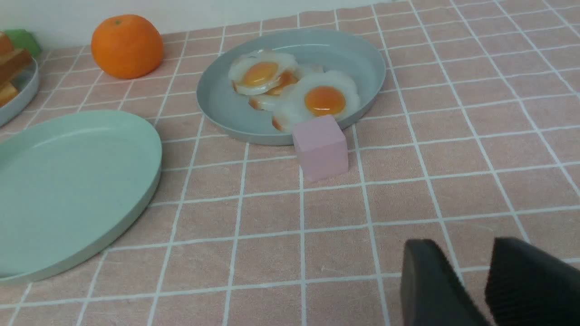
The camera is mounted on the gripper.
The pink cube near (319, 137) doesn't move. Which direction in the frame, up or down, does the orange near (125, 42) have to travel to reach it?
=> down
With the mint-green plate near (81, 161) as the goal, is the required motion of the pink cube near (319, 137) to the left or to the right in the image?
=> left
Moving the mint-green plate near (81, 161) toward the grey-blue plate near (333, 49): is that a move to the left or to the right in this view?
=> right
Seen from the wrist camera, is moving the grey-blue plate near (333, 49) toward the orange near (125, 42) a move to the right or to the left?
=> left
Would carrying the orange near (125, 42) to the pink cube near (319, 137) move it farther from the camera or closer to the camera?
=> closer
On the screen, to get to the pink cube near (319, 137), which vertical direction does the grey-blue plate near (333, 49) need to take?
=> down
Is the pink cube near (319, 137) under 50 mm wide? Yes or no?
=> Yes
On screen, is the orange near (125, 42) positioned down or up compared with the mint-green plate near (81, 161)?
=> up
